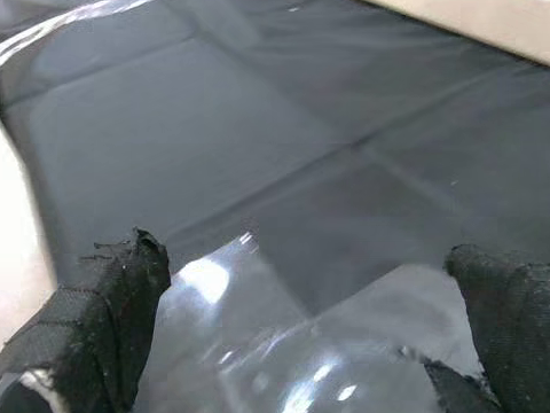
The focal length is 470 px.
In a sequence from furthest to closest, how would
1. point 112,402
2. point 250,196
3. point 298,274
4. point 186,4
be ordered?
1. point 186,4
2. point 250,196
3. point 298,274
4. point 112,402

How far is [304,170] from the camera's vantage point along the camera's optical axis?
228 millimetres

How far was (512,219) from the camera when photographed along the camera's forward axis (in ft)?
0.60

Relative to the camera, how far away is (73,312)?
0.225 feet

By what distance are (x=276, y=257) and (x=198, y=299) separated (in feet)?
0.12

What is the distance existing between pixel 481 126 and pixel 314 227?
0.10m

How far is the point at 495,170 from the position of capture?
20.6 centimetres

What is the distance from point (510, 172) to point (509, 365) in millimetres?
146

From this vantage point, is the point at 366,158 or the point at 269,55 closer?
the point at 366,158

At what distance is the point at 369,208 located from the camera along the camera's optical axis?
20.2 cm

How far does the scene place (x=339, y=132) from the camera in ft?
0.81

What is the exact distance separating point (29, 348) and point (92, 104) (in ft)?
0.90

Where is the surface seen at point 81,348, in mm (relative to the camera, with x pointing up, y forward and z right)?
(-20, 65, -27)

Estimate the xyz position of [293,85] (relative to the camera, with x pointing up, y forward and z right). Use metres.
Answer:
(0.076, 0.290, 0.012)

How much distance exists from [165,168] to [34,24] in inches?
11.36

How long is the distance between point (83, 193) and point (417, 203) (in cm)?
16.5

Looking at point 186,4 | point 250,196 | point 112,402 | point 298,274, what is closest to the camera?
point 112,402

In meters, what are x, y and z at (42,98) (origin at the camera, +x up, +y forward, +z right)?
(0.077, 0.328, -0.164)

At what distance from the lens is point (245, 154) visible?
245mm

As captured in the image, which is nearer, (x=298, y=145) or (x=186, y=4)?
(x=298, y=145)

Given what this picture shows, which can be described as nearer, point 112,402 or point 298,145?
point 112,402

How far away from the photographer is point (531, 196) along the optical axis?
19.1 centimetres

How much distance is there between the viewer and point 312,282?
6.92 inches
